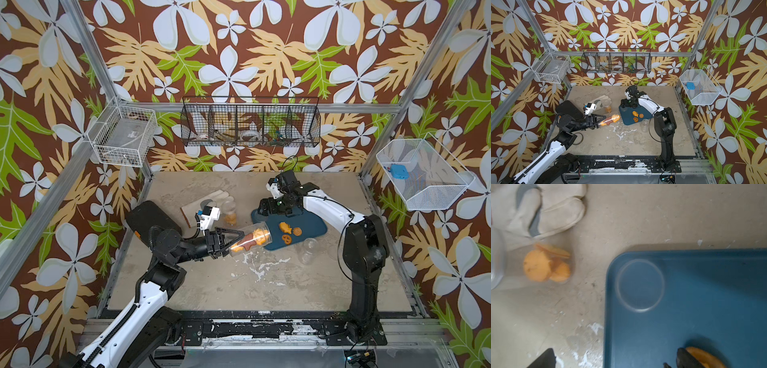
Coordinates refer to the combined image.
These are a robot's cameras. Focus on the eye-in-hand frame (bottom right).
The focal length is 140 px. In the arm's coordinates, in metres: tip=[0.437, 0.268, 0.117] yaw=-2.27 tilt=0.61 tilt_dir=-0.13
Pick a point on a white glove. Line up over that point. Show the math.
White glove: pixel (543, 205)
Where the gripper would land: (640, 322)
Error right in the image ≈ -0.168 m
Error up in the image ≈ 0.179 m
Image right, in the arm's axes = (cos(yaw), sin(yaw)) = (cos(-2.27), sin(-2.27)) = (-0.644, -0.765)
Image up, in the arm's axes = (-sin(yaw), cos(yaw)) = (0.765, -0.644)
Move = error right × image right + error up × image up = -0.168 × (-0.644, -0.765) + 0.179 × (0.765, -0.644) = (0.245, 0.013) m
Target = tip + move = (0.437, 0.268) + (0.245, 0.013) = (0.682, 0.281) m
Distance to move = √(0.245² + 0.013²) = 0.245 m
Lined up before moving (within 0.02 m)? 0.245 ≥ 0.02, so no
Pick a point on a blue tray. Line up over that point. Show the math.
Blue tray: pixel (735, 295)
Where the gripper would land: (640, 322)
Error right in the image ≈ 0.105 m
Error up in the image ≈ 0.037 m
Image right, in the arm's axes = (cos(yaw), sin(yaw)) = (cos(-2.27), sin(-2.27)) = (-0.644, -0.765)
Image up, in the arm's axes = (-sin(yaw), cos(yaw)) = (0.765, -0.644)
Move = error right × image right + error up × image up = 0.105 × (-0.644, -0.765) + 0.037 × (0.765, -0.644) = (-0.039, -0.104) m
Target = tip + move = (0.437, 0.268) + (-0.039, -0.104) = (0.398, 0.164) m
Distance to move = √((-0.039)² + (-0.104)²) = 0.111 m
Lined up before moving (within 0.02 m)? 0.111 ≥ 0.02, so no
